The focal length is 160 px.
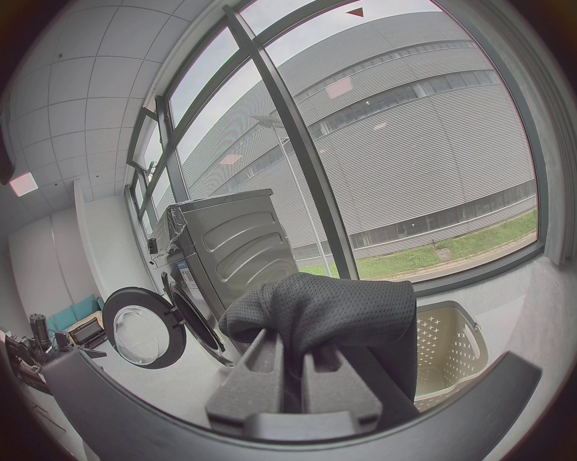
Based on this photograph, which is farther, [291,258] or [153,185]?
[153,185]

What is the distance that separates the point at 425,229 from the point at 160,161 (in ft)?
9.479

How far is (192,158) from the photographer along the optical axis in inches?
53.90

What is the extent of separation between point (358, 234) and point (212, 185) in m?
1.279

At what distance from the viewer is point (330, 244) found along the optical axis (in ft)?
2.661

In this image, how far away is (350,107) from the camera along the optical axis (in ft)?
2.163

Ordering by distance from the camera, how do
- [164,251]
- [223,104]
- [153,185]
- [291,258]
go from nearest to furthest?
[164,251], [291,258], [223,104], [153,185]

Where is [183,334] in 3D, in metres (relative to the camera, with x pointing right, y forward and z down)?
(-0.516, 0.571, 0.511)

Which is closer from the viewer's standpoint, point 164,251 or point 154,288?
point 164,251

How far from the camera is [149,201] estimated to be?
2.222 m

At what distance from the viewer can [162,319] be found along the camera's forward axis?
0.532 metres

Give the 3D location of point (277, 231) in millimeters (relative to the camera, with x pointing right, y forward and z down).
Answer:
(-46, 587, 8)

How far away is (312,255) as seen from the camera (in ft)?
3.315

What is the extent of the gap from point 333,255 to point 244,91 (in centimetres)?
131.7

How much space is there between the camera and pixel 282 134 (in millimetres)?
860

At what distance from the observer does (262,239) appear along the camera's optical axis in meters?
0.515

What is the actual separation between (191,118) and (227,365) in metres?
1.968

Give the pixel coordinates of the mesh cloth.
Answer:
(337, 311)
